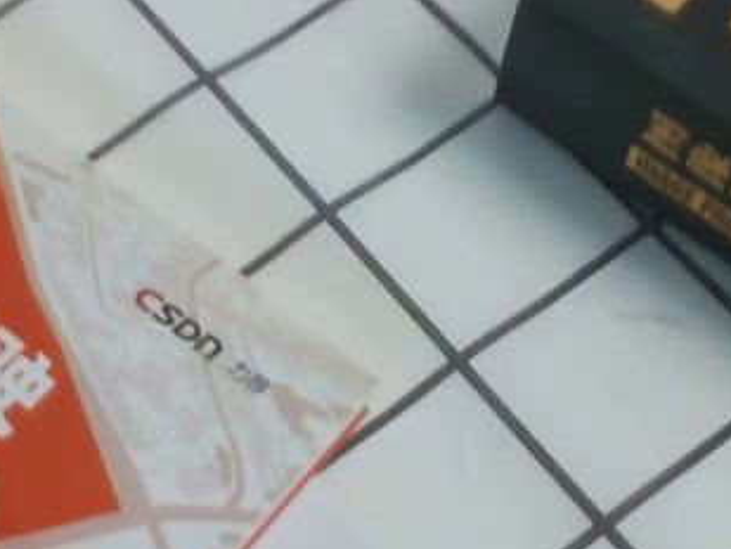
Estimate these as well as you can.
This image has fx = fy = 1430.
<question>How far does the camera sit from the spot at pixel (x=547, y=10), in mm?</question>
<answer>260 mm</answer>
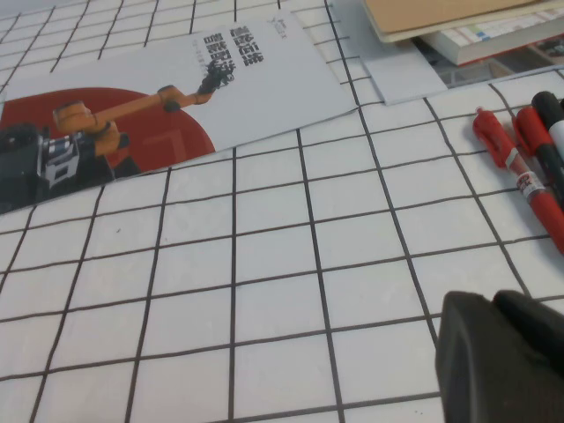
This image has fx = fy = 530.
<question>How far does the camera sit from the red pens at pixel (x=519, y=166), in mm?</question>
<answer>325 mm</answer>
